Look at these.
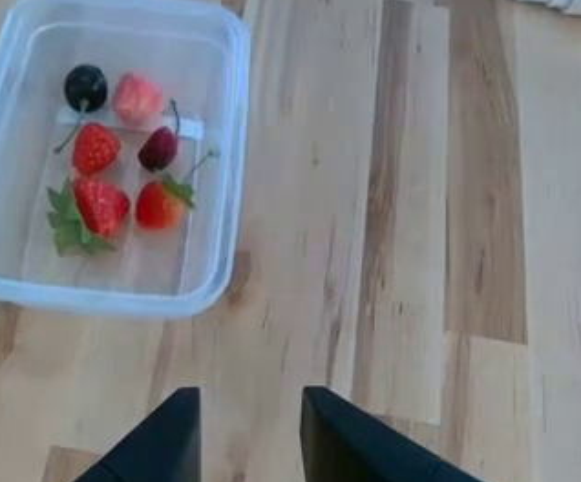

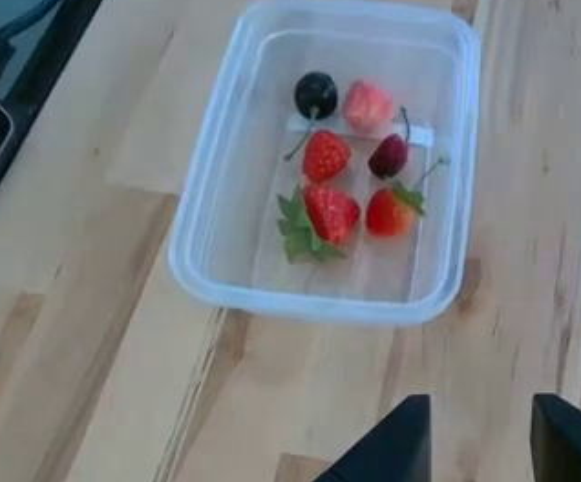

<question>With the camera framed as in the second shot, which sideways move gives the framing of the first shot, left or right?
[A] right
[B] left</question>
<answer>[A] right</answer>
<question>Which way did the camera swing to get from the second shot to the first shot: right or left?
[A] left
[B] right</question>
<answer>[B] right</answer>
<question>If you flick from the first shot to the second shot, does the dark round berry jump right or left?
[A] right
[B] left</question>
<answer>[A] right</answer>
